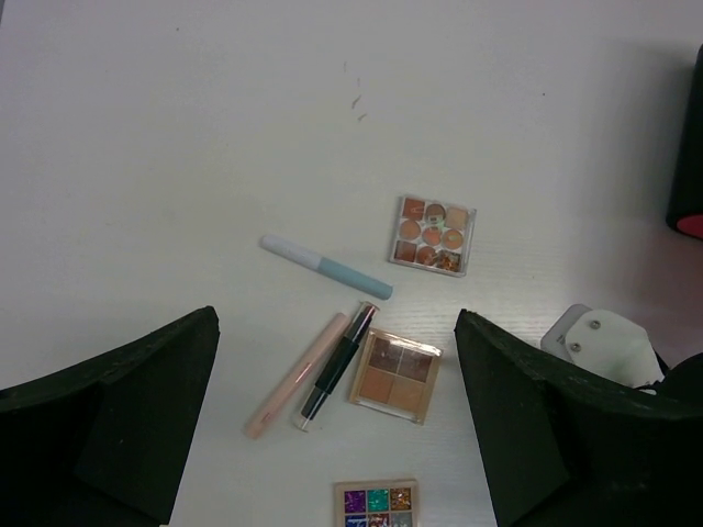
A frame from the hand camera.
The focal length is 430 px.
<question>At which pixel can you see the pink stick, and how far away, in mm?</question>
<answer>(297, 376), 371mm</answer>
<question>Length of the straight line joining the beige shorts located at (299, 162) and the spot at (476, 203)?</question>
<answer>I'd need a view that shows the beige shorts, and this one doesn't.</answer>
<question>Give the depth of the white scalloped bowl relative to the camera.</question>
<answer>I don't see a white scalloped bowl.</answer>
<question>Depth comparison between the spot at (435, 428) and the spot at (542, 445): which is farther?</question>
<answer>The spot at (435, 428)</answer>
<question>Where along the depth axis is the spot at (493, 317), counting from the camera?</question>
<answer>392mm</answer>
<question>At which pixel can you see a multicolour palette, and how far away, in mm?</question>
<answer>(377, 502), 361mm</answer>
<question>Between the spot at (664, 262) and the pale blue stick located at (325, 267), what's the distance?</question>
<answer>324mm</answer>
